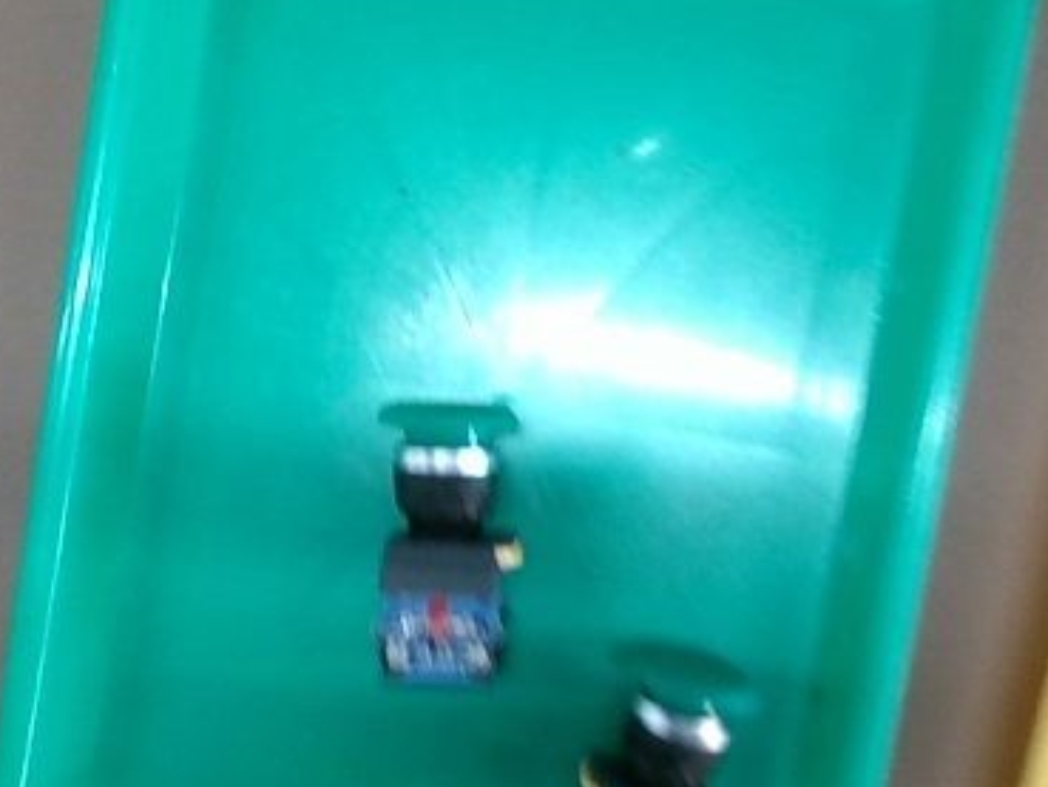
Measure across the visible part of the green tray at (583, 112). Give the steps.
Actual size ≈ 24.9 cm
Edge pixels: (63, 310), (945, 462)
Size in the image = √((945 - 63)² + (462 - 310)²) = 895 px
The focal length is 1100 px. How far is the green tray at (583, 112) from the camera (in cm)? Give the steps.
Depth = focal length × actual size / size in the image = 1100 × 24.9 / 895 = 30.6 cm
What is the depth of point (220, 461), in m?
0.331
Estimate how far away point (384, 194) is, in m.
0.326
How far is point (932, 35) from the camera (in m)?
0.320
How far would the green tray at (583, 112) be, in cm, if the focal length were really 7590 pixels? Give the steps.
Depth = focal length × actual size / size in the image = 7590 × 24.9 / 895 = 211.2 cm
